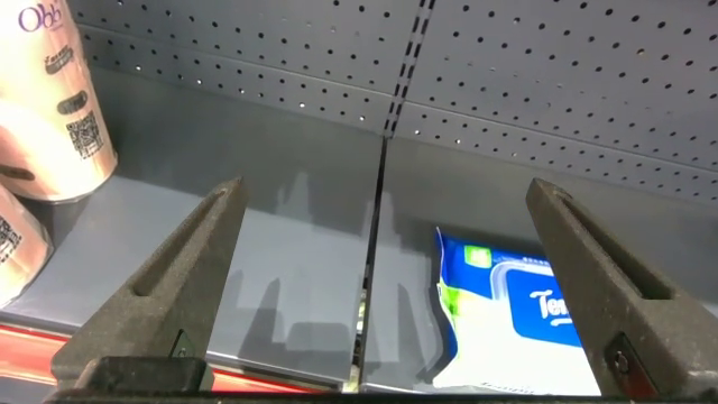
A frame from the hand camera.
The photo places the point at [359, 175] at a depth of four hundred three millimetres.
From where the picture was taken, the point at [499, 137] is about four hundred fifty-two millimetres away.
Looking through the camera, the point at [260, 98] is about four hundred forty-six millimetres away.
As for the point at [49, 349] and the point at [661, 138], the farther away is the point at [661, 138].
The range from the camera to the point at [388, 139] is four hundred fifty-nine millimetres.
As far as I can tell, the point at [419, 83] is four hundred twelve millimetres from the camera.
